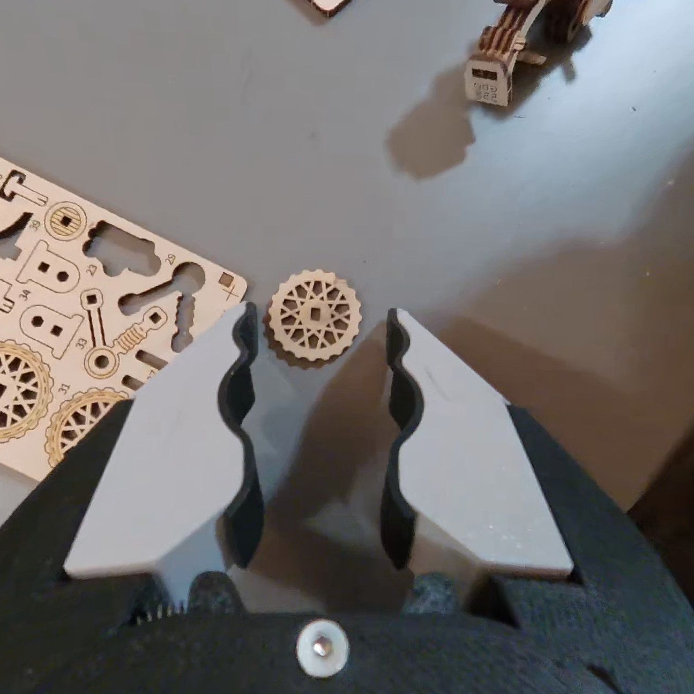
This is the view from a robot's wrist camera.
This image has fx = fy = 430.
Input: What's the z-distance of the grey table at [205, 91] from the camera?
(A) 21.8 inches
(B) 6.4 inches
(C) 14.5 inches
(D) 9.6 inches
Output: B
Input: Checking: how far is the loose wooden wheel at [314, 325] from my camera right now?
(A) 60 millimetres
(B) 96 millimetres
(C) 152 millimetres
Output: C
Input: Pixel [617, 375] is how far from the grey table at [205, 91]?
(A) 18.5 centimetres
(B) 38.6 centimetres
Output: A
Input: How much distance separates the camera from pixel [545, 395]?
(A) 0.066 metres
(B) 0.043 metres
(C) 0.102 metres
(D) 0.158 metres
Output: D
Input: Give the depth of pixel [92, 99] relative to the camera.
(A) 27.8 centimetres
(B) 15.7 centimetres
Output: B
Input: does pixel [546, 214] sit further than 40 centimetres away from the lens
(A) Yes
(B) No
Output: B
